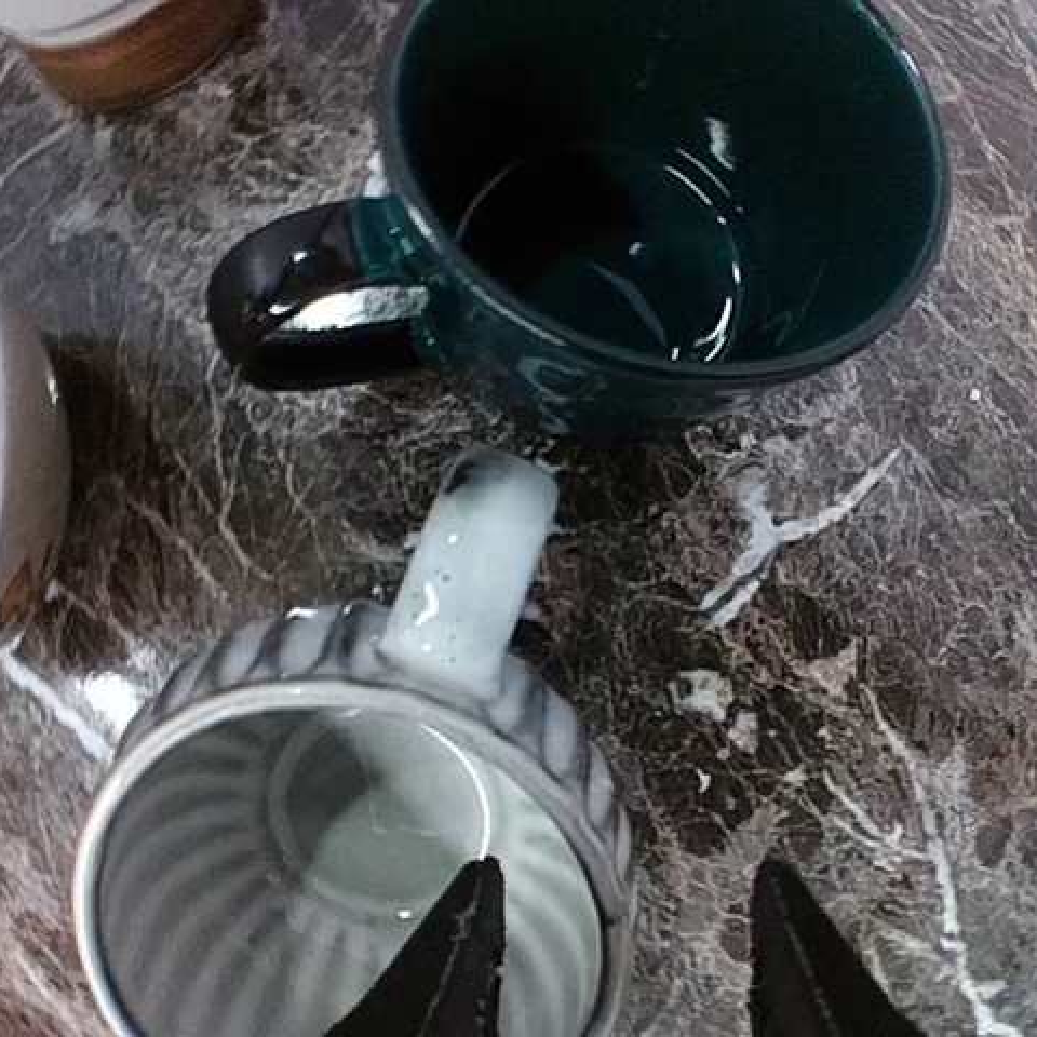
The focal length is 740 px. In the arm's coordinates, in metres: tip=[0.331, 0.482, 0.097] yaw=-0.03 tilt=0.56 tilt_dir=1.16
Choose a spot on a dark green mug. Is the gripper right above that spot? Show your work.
Dark green mug: at (662, 206)
Spot straight below the gripper: (624, 887)
Error right in the image: about 0.025 m
Error up in the image: about 0.136 m
Image right, in the arm's axes = (cos(yaw), sin(yaw)) = (cos(-0.03), sin(-0.03)) = (1.000, -0.030)
Image up, in the arm's axes = (-sin(yaw), cos(yaw)) = (0.030, 1.000)
Move = error right * image right + error up * image up = 0.025 * (1.000, -0.030) + 0.136 * (0.030, 1.000) = (0.029, 0.135) m
New position = tip + move = (0.331, 0.482) + (0.029, 0.135) = (0.360, 0.617) m
Length of the move = sqrt(0.029^2 + 0.135^2) = 0.138 m
Lined up (within 0.02 m)? 0.138 >= 0.02, so no
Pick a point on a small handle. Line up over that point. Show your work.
Small handle: at (465, 584)
Spot straight below the gripper: (624, 887)
Error right in the image: about -0.020 m
Error up in the image: about 0.043 m
Image right, in the arm's axes = (cos(yaw), sin(yaw)) = (cos(-0.03), sin(-0.03)) = (1.000, -0.030)
Image up, in the arm's axes = (-sin(yaw), cos(yaw)) = (0.030, 1.000)
Move = error right * image right + error up * image up = -0.020 * (1.000, -0.030) + 0.043 * (0.030, 1.000) = (-0.019, 0.044) m
New position = tip + move = (0.331, 0.482) + (-0.019, 0.044) = (0.312, 0.526) m
Length of the move = sqrt((-0.019)^2 + 0.044^2) = 0.048 m
Lined up to begin with (within 0.02 m)? 0.048 >= 0.02, so no
